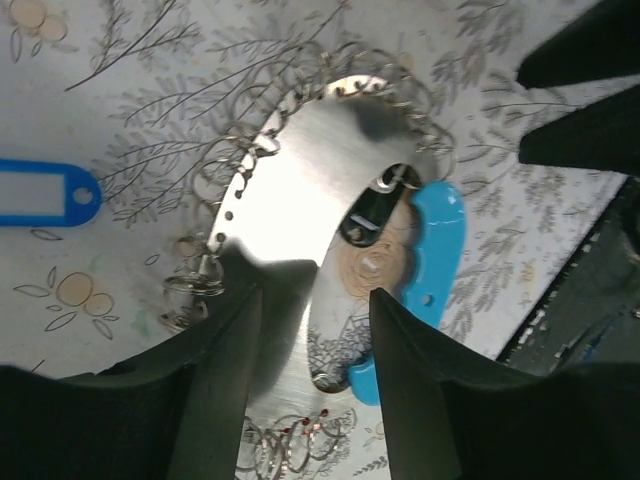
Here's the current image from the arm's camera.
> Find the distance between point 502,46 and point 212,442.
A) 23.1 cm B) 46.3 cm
A
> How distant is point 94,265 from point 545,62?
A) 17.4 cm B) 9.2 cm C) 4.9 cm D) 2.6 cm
A
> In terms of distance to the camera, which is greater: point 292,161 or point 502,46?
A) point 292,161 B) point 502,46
B
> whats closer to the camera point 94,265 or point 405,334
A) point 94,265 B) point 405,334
B
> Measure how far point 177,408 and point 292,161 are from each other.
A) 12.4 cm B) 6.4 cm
A
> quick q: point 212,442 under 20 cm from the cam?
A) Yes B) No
A
